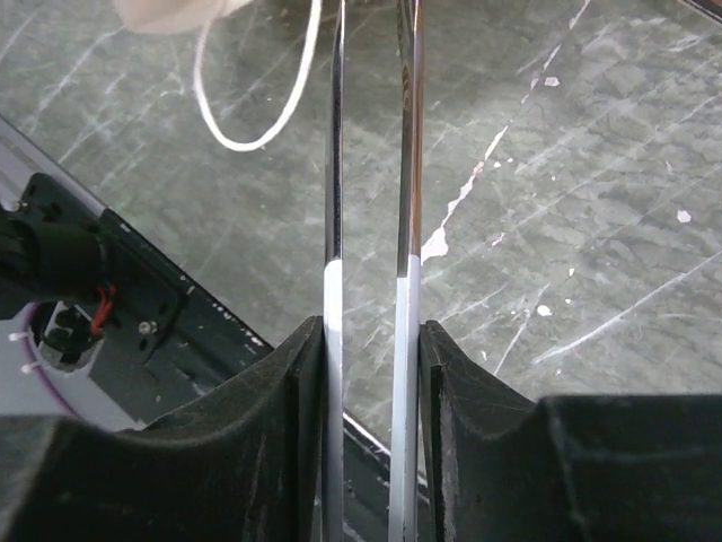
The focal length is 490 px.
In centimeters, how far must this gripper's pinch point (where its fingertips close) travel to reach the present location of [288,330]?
22.3

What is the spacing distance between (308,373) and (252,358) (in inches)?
10.42

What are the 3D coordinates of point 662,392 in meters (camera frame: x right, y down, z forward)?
(0.174, 0.070, 0.270)

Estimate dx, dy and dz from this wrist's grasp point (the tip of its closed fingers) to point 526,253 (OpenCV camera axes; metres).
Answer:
(0.099, -0.029, 0.150)

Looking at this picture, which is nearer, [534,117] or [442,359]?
[442,359]

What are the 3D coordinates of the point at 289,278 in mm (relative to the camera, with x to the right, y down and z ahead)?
(-52, 5, 364)

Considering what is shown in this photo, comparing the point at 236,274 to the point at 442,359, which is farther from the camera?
the point at 236,274

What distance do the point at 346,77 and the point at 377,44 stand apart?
31 millimetres

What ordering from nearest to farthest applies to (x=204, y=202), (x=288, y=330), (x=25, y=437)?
(x=25, y=437)
(x=288, y=330)
(x=204, y=202)

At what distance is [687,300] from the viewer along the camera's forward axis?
0.265m

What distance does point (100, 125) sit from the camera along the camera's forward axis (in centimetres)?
43.9

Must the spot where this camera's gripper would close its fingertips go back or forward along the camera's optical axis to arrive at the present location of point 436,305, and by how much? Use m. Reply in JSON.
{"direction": "forward", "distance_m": 0.172}

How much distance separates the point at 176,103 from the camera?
40.8 centimetres

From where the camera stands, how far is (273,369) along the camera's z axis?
105 millimetres

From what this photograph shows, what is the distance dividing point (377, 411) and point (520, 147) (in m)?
0.198

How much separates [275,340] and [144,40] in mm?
278

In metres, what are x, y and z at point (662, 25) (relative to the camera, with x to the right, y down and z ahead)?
(0.177, -0.144, 0.272)

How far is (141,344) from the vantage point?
15.96 inches

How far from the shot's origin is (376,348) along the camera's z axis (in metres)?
0.336

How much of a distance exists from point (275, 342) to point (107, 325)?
0.507 ft

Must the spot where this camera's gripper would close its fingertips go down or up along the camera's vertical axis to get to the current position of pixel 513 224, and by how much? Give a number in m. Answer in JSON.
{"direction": "up", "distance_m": 0.047}

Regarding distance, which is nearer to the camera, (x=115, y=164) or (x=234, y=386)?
(x=234, y=386)

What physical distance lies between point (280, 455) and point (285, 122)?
311mm

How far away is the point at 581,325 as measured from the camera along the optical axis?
28.6 centimetres

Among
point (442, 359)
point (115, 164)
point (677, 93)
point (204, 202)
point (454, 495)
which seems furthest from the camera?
point (115, 164)

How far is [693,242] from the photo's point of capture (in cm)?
26.4

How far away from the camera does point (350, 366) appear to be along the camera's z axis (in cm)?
34.4
